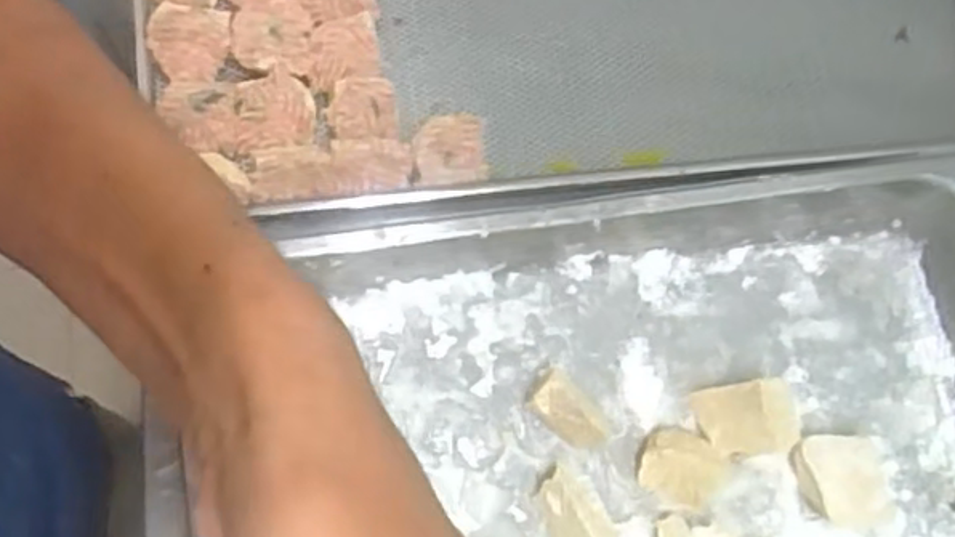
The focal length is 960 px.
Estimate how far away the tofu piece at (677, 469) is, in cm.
60.2
